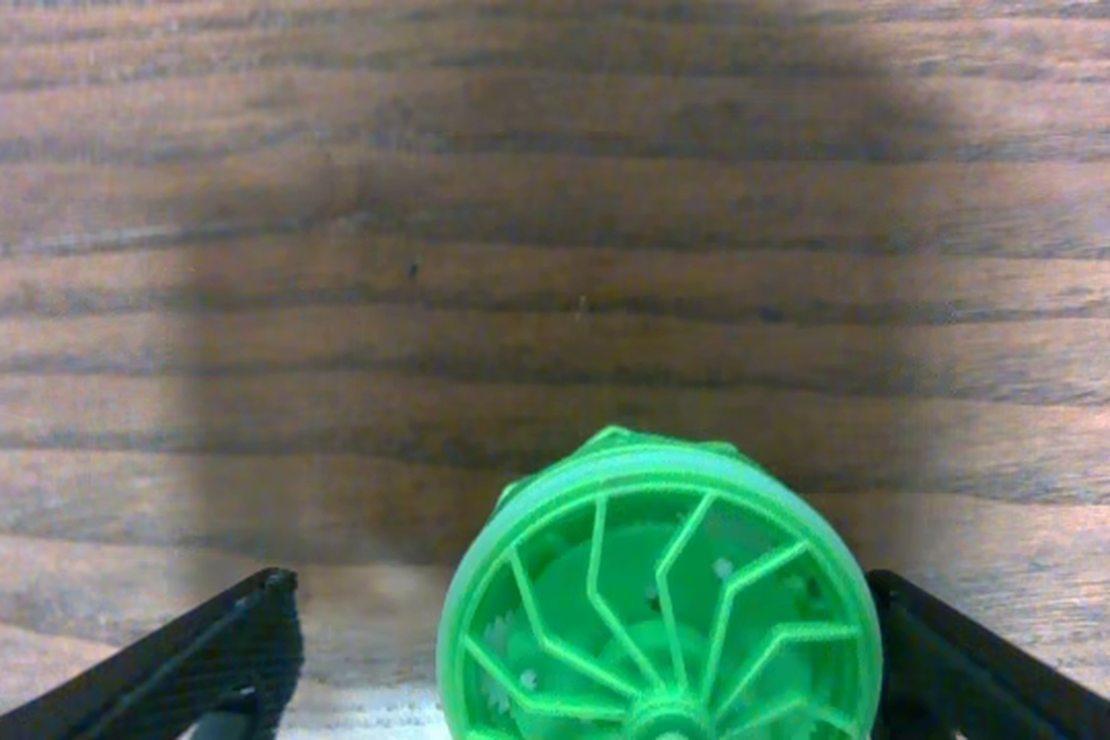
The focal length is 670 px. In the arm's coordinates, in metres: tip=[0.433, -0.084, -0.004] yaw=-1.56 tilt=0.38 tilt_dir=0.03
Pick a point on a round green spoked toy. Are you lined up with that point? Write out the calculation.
Round green spoked toy: pixel (658, 613)
Spot straight below the gripper: (559, 607)
Offset right in the picture ≈ 0.012 m
Offset up in the picture ≈ 0.009 m
Picture right, in the arm's axes = (cos(yaw), sin(yaw)) = (cos(-1.56), sin(-1.56)) = (0.011, -1.000)
Picture up, in the arm's axes = (-sin(yaw), cos(yaw)) = (1.000, 0.011)
Move = offset right * picture right + offset up * picture up = 0.012 * (0.011, -1.000) + 0.009 * (1.000, 0.011) = (0.009, -0.012) m
Target = tip + move = (0.433, -0.084) + (0.009, -0.012) = (0.442, -0.096) m
Distance to move = sqrt(0.009^2 + (-0.012)^2) = 0.015 m
Lined up (within 0.02 m)? 0.015 < 0.02, so yes
